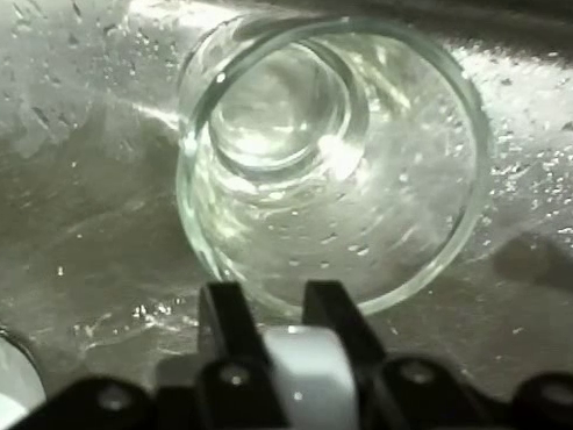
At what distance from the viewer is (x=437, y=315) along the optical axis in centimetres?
40.1

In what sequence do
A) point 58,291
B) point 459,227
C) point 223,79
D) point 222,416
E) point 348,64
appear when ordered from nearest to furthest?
point 222,416, point 223,79, point 459,227, point 348,64, point 58,291

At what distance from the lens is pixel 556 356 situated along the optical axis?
42.0 cm

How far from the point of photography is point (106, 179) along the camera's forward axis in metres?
0.35

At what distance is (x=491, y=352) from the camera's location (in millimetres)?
412

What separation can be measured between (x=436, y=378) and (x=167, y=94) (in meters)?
0.23

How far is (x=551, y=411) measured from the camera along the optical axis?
0.12m

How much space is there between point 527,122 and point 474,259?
6.2cm

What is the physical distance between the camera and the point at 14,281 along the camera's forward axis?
352 mm

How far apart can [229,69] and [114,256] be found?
155mm

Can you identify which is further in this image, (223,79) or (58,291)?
(58,291)

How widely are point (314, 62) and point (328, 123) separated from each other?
0.02 metres

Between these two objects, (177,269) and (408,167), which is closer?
(408,167)

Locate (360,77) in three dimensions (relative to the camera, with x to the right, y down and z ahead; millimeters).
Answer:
(24, -47, 308)

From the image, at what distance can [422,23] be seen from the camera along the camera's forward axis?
1.147 ft

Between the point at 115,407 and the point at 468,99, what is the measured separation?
156mm

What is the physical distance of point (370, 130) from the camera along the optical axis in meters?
0.31

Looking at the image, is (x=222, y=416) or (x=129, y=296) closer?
(x=222, y=416)

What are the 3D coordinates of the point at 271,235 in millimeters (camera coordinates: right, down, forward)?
(-6, 7, 309)

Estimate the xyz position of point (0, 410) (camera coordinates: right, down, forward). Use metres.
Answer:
(-0.103, 0.071, 0.295)

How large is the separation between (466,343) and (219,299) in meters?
0.27

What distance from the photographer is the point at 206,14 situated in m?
0.34

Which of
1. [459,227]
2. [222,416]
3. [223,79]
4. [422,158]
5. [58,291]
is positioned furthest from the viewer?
[58,291]
